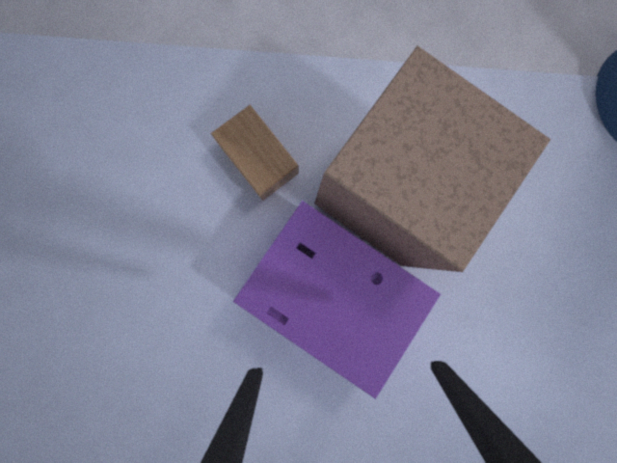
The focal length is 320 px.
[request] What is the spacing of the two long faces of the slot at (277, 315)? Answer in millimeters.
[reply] 4mm
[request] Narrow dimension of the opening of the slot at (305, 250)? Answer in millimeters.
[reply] 4mm
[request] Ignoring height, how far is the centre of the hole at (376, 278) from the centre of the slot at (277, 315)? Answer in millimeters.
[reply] 58mm
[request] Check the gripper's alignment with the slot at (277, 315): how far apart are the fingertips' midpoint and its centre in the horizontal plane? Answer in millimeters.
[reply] 34mm
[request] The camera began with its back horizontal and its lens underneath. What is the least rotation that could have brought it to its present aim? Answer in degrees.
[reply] 5°
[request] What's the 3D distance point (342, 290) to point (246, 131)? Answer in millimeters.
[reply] 110mm
